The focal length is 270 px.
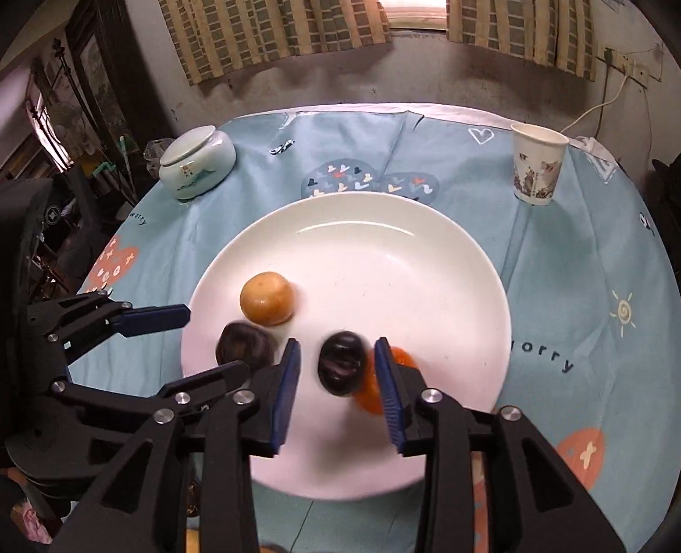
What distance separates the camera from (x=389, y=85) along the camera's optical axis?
0.764 m

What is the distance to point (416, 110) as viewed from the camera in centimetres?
39.1

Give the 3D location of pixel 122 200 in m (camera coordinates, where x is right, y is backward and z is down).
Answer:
(-2.079, -1.870, -0.731)

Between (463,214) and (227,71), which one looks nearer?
(463,214)

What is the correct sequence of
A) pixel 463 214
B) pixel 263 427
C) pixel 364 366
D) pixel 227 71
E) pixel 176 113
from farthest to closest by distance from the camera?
pixel 176 113 → pixel 227 71 → pixel 463 214 → pixel 364 366 → pixel 263 427

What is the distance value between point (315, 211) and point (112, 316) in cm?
20.1

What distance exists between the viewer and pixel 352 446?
6.06 inches

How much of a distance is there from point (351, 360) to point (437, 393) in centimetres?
8.0

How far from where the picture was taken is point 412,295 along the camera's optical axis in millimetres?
211

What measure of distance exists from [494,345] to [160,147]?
125.0cm

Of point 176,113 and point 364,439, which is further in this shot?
point 176,113

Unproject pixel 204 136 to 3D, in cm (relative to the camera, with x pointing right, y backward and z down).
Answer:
(-21.0, -33.7, -21.6)

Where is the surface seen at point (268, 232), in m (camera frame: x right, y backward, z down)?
(-0.070, -0.256, -0.043)

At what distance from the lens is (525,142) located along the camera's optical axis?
0.204 m

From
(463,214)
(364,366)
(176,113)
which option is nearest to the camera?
(364,366)

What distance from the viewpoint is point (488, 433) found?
0.198ft

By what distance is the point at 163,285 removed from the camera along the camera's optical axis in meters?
0.279

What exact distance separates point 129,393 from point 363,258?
28.8 cm

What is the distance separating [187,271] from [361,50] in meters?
0.896

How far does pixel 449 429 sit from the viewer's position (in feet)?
0.195

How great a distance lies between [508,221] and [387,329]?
0.575 feet

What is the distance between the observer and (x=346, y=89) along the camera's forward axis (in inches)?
32.55

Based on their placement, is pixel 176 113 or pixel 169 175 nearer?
pixel 169 175
